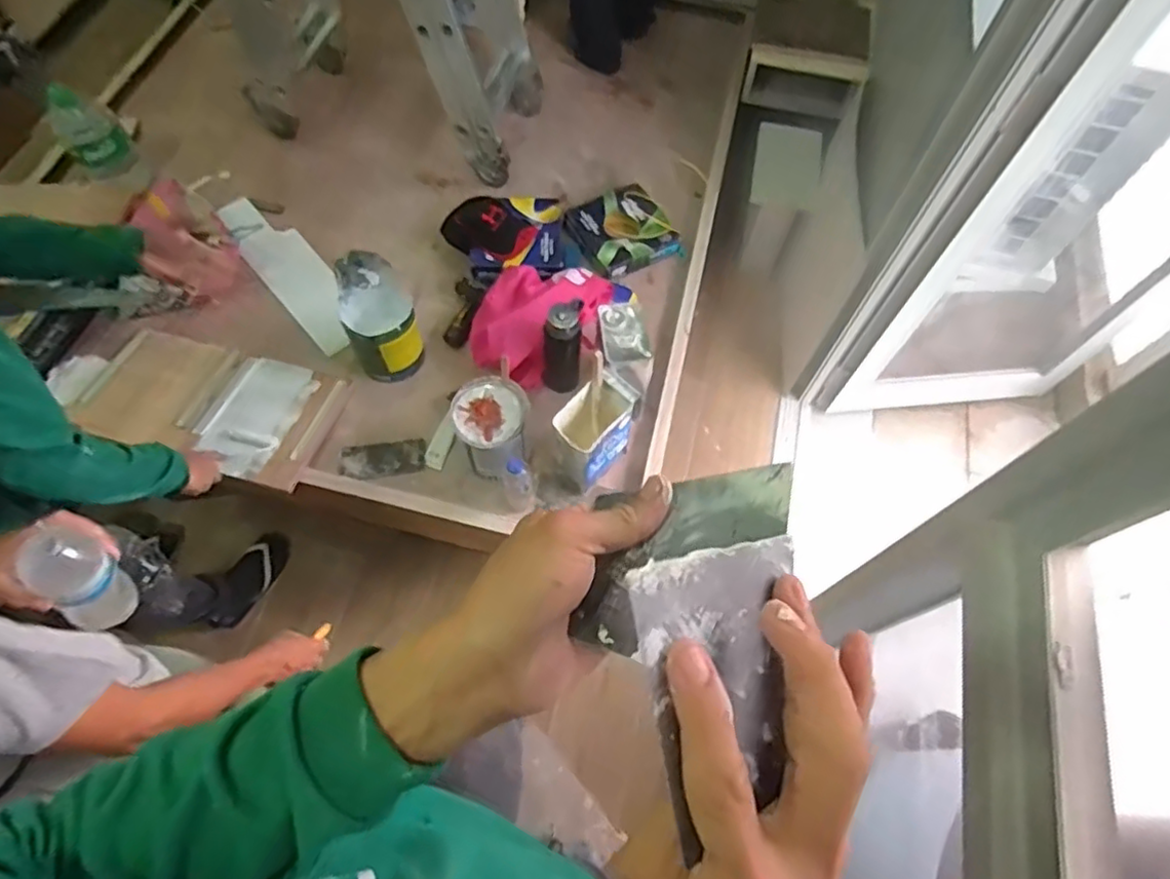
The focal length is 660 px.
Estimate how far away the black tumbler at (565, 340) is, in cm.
149.7
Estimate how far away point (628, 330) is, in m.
1.416
